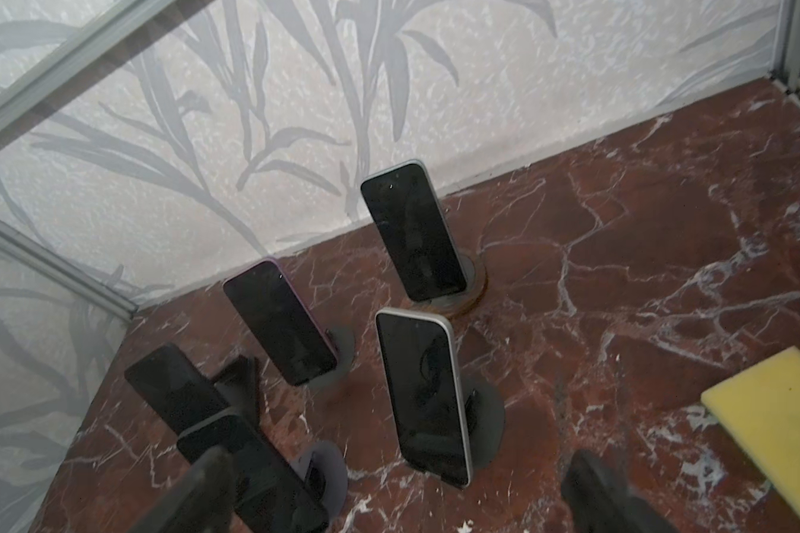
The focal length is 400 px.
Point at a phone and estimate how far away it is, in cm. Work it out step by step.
Pixel: (399, 194)
Edges: (388, 169), (438, 296)
Apparent span = sqrt((438 - 388)^2 + (296 - 169)^2) = 136 px
Physical span ≈ 14.3 cm
Depth = focal length * physical span / apparent span = 400 * 14.3 / 136 = 42.1 cm
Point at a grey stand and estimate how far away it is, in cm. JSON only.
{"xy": [482, 396], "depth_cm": 40.4}
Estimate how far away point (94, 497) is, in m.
0.586
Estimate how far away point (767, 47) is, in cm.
48.0
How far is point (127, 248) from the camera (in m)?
0.780
